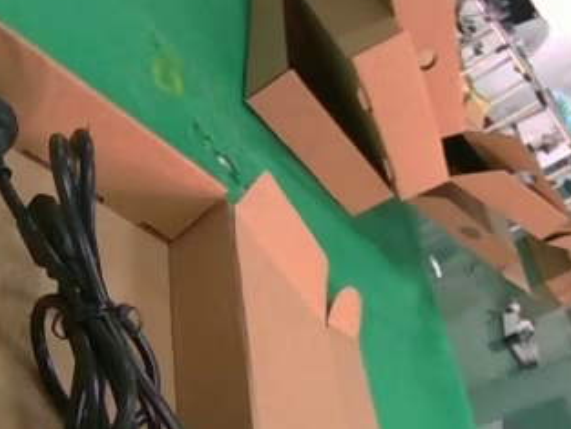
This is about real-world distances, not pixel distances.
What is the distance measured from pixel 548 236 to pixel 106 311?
650mm

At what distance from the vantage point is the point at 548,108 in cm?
522.8

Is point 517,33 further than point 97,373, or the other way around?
point 517,33

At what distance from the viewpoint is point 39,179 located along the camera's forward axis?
1.274 feet

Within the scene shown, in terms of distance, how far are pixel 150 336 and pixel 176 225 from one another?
82 mm

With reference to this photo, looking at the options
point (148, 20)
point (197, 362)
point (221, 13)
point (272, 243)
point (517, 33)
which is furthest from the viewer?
point (517, 33)

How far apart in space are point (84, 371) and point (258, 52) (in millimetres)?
496

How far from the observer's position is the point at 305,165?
718 mm

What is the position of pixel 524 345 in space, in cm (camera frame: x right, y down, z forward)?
(132.5, 73.5, 400.4)

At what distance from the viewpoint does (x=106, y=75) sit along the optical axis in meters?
0.51

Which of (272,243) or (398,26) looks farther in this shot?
(398,26)

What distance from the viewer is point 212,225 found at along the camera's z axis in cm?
45.1

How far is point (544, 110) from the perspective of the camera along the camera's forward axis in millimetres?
5275

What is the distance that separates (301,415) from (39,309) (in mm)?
196

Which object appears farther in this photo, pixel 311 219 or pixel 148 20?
pixel 311 219

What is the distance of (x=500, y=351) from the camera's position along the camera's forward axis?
3.78 meters

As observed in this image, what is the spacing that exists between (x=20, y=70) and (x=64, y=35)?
0.491ft

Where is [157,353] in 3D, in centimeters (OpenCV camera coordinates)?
(-7.4, 8.0, 40.4)

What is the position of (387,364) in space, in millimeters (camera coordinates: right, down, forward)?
(92, 136, 645)

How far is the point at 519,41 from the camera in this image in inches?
198.82

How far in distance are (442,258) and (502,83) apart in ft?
7.07

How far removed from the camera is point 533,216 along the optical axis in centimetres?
77.7

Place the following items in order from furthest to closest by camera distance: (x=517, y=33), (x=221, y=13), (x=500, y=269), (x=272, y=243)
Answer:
(x=517, y=33) → (x=500, y=269) → (x=221, y=13) → (x=272, y=243)
